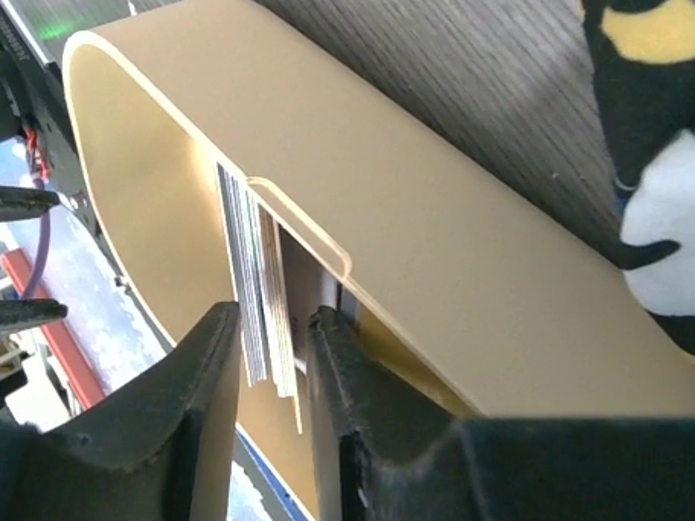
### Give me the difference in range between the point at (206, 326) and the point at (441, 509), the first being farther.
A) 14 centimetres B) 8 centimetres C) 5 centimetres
B)

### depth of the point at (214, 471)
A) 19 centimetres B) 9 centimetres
B)

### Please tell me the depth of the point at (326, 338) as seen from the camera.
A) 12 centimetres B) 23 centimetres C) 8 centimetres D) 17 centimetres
A)

